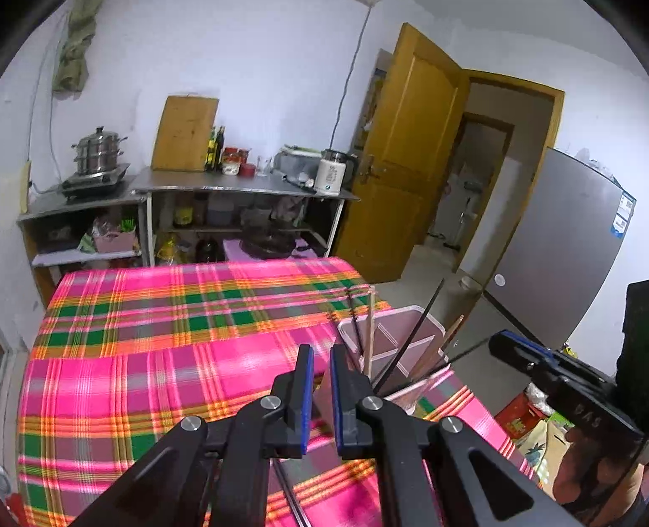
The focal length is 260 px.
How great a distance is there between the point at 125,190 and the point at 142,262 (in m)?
0.357

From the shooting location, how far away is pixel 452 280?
272.0 centimetres

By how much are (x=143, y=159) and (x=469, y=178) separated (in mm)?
4006

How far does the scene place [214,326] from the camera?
399 millimetres

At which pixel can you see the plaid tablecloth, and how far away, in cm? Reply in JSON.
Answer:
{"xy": [159, 353], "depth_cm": 31.6}

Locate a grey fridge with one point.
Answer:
(559, 252)

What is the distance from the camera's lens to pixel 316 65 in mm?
1311

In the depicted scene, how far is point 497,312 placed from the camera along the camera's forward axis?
0.982 metres

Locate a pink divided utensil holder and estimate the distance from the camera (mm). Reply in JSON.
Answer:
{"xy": [431, 323], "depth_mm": 335}

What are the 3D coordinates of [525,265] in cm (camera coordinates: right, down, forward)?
(87.4, -1.3, 87.8)

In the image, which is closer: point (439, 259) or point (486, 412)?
point (486, 412)

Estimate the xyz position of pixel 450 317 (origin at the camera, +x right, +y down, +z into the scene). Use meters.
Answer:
(1.091, 0.445, 2.006)

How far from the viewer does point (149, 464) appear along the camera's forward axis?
0.040 meters

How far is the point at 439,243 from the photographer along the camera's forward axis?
363.0 cm

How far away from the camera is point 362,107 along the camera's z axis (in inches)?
63.83

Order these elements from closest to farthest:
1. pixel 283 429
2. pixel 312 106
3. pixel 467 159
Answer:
1. pixel 283 429
2. pixel 312 106
3. pixel 467 159

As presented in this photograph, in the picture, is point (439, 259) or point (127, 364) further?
point (439, 259)

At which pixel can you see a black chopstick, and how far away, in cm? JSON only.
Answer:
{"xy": [292, 500], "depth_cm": 19.4}

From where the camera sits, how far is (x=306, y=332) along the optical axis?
449 mm

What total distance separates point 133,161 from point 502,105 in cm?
356.0

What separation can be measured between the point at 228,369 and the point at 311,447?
0.535ft
